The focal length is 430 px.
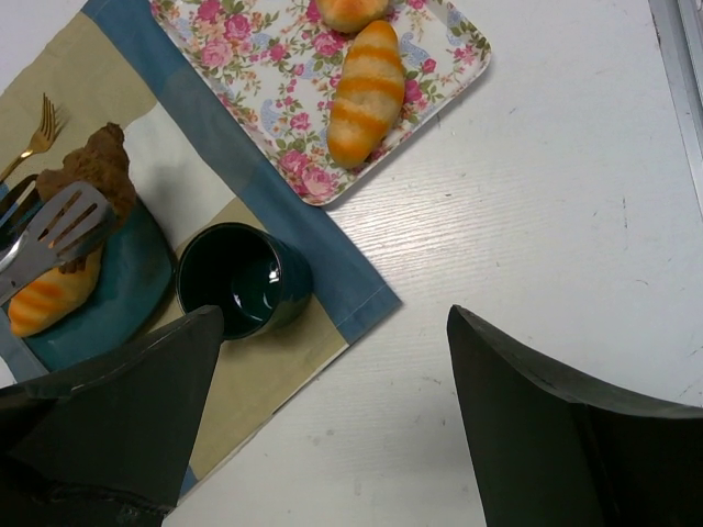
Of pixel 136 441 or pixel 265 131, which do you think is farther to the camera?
pixel 265 131

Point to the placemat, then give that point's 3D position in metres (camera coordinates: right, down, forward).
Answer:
(330, 264), at (-0.020, -0.005, 0.389)

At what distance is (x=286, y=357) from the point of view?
1.290 ft

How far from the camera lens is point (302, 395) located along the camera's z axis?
0.39m

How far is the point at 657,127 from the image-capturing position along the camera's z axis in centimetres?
35.3

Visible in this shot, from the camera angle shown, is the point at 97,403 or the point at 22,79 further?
the point at 22,79

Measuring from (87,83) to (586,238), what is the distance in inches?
20.58

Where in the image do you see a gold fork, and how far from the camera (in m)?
(38, 132), 0.469 m

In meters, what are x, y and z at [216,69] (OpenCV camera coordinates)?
(-0.137, -0.204, 0.435)

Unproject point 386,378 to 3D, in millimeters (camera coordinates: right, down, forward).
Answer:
(30, 95, 379)

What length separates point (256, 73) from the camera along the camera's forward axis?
16.74 inches

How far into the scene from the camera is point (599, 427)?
63 millimetres

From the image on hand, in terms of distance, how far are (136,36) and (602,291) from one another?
0.52 meters

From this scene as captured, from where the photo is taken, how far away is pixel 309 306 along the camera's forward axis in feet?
1.29

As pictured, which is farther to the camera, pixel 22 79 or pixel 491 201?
pixel 22 79

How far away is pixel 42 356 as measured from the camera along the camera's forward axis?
1.407 ft

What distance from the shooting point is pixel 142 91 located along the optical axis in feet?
1.46

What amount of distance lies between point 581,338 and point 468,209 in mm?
142

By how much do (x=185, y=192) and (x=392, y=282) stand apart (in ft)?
0.74
